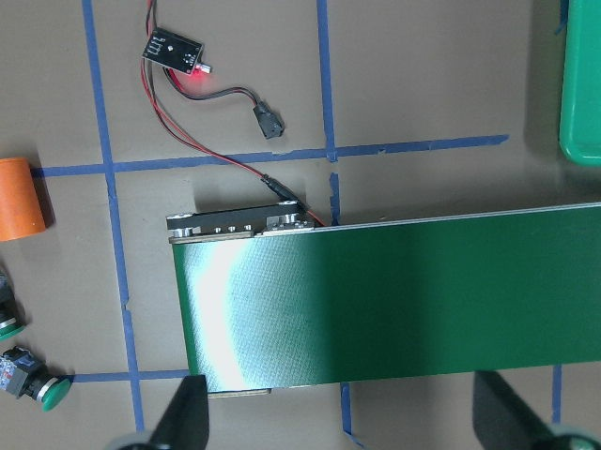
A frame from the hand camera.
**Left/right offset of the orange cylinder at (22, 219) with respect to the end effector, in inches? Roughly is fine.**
It comes to 12 inches left.

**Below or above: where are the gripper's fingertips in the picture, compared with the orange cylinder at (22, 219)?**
The gripper's fingertips appear below the orange cylinder at (22, 219) in the picture.

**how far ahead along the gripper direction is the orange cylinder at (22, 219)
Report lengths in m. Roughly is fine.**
Estimated 0.28 metres.

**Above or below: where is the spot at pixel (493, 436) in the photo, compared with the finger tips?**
In the photo, the spot at pixel (493, 436) is below the finger tips.

